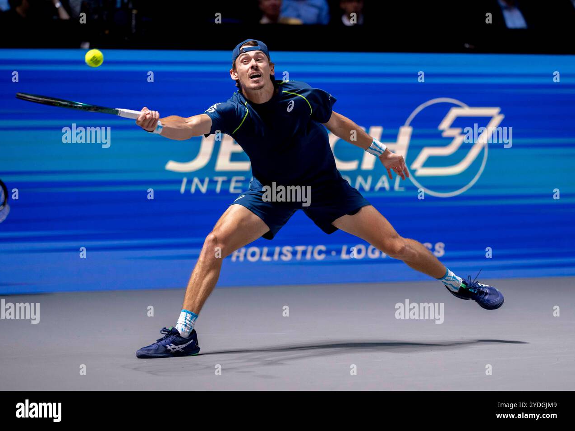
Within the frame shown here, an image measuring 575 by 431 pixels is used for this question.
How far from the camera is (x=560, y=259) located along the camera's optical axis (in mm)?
8480

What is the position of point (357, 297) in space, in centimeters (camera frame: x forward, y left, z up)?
(737, -60, -70)

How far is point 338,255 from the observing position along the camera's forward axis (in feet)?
26.4

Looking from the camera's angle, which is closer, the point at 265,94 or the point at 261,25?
the point at 265,94

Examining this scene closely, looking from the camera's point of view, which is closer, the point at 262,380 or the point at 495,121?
the point at 262,380

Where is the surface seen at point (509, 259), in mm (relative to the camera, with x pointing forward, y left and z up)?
(8362, -2170, -425)

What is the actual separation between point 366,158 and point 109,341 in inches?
136

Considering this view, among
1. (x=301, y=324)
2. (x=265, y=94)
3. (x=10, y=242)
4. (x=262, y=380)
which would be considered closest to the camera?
(x=262, y=380)

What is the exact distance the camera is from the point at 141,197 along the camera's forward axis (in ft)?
25.0

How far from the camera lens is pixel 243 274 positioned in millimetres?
7835

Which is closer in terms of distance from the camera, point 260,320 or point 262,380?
point 262,380

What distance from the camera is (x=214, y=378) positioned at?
14.3ft

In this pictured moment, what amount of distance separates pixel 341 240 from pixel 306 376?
3.70 m

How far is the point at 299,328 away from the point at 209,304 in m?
1.30

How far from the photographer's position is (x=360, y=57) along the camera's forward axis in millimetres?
8056

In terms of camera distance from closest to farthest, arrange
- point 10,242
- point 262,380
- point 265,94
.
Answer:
1. point 262,380
2. point 265,94
3. point 10,242

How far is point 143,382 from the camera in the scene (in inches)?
167

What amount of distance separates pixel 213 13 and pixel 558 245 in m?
4.04

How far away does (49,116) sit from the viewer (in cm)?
747

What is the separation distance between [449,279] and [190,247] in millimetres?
2953

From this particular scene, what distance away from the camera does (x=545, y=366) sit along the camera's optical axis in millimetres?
4588

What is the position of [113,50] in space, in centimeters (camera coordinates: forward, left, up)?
(753, 153, 145)
